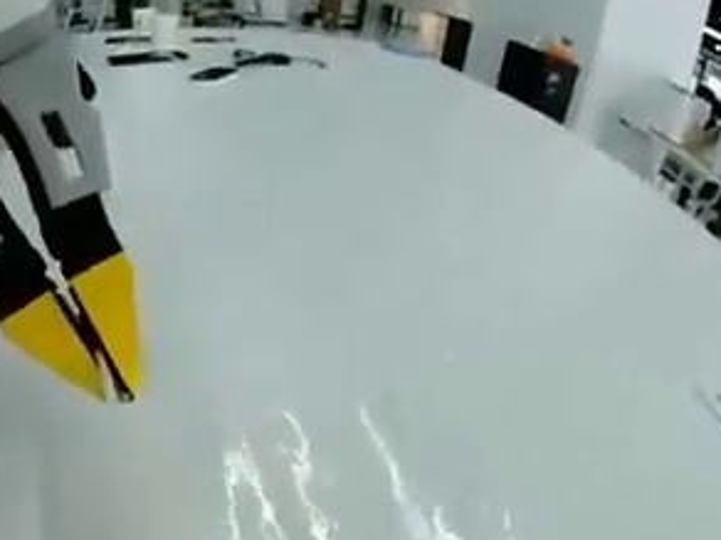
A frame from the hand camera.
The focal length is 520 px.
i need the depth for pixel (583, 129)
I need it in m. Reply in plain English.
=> Pixel (583, 129) is at a depth of 2.18 meters.
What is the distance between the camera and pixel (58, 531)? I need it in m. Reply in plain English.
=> From where the picture was taken, pixel (58, 531) is about 0.17 meters away.
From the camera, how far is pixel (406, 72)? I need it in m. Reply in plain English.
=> From the lens, pixel (406, 72) is about 1.31 meters away.
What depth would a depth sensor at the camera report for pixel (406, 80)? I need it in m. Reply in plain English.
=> From where the picture was taken, pixel (406, 80) is about 1.21 meters away.
